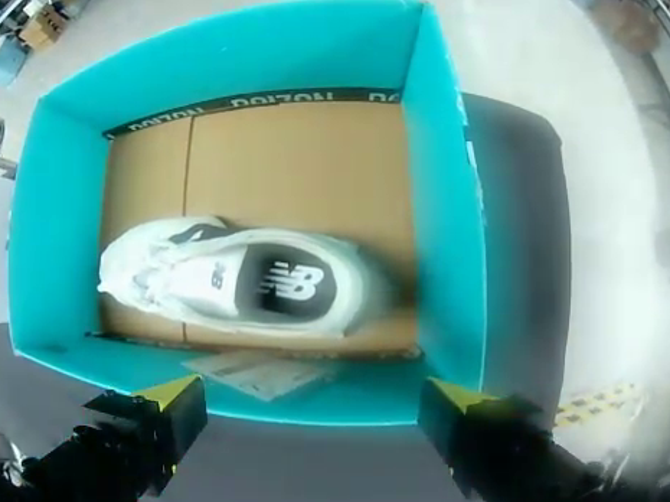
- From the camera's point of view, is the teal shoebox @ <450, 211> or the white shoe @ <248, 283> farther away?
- The white shoe.
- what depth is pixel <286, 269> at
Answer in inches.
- Approx. 10.2 in.
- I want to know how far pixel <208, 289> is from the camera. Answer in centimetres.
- Approx. 21.4 cm.
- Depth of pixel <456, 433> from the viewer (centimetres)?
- Approx. 7.6 cm.
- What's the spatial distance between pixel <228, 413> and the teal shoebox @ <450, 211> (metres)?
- Approx. 0.190 m.
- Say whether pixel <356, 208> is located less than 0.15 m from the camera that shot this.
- No.
